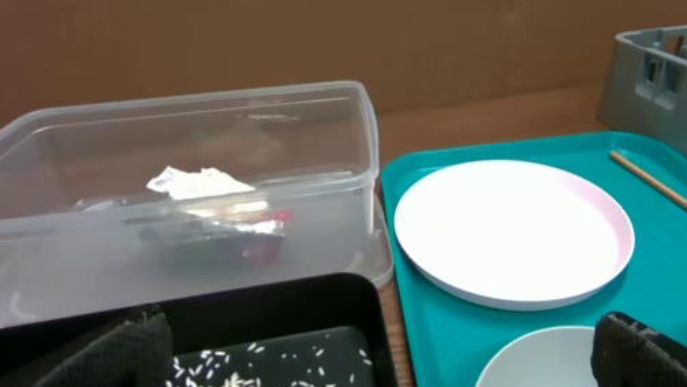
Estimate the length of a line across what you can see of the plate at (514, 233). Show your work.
Real size: about 18.1 cm
Edge pixels: (396, 235), (633, 235)
Size in the image = 633 - 396 = 237 px
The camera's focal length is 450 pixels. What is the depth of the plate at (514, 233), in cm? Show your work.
Depth = focal length * real size / size in the image = 450 * 18.1 / 237 = 34.4 cm
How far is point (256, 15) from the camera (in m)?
0.537
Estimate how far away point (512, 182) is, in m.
0.425
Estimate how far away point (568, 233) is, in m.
0.365
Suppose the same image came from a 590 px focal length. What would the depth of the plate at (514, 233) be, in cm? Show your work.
Depth = focal length * real size / size in the image = 590 * 18.1 / 237 = 45.1 cm
